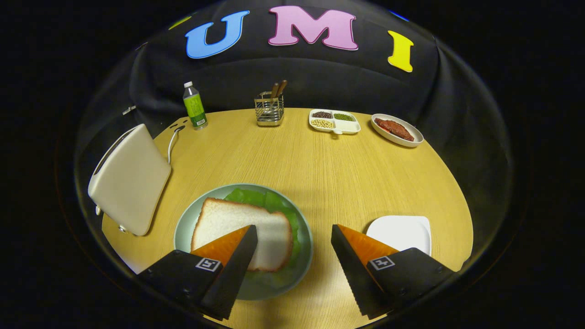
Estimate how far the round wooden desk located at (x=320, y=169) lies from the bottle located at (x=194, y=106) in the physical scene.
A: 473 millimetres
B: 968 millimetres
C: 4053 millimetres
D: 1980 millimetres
A: 473 millimetres
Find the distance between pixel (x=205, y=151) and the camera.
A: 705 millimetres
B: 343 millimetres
B: 343 millimetres
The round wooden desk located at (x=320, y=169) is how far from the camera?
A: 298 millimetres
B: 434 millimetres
A: 298 millimetres
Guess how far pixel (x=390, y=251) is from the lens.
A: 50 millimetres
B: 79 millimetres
B: 79 millimetres
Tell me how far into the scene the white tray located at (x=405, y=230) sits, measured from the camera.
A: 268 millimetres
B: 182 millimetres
B: 182 millimetres
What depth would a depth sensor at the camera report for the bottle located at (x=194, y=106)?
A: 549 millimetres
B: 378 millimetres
B: 378 millimetres
